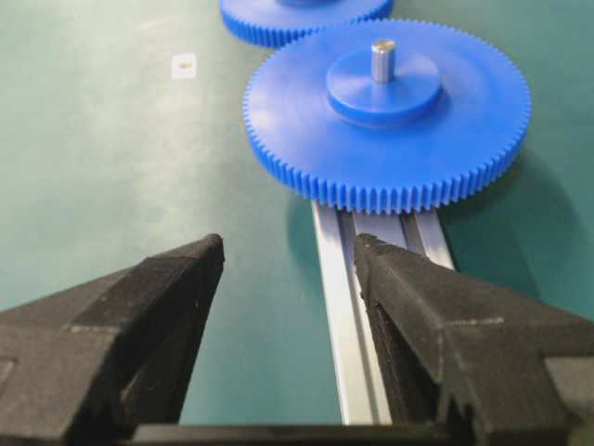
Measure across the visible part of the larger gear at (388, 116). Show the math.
Physical span ≈ 14.6 cm
Edges: (244, 116), (529, 116)
Span in pixels = 529 - 244 = 285 px
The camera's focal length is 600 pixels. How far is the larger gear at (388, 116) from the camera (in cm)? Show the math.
Depth = focal length × physical span / span in pixels = 600 × 14.6 / 285 = 30.7 cm
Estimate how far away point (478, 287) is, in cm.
10.6
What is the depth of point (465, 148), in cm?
29.2
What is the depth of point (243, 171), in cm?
37.4
